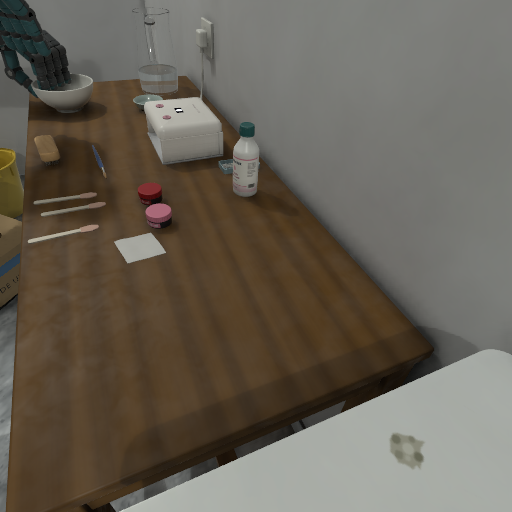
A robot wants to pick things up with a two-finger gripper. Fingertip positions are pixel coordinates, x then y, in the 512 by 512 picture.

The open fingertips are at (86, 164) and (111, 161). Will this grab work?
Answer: Yes

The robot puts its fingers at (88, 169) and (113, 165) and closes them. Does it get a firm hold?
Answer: Yes

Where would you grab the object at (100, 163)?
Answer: [[91, 163], [107, 161]]

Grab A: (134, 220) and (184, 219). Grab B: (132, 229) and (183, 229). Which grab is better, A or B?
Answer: A

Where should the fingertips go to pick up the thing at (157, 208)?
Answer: [[140, 222], [178, 217]]

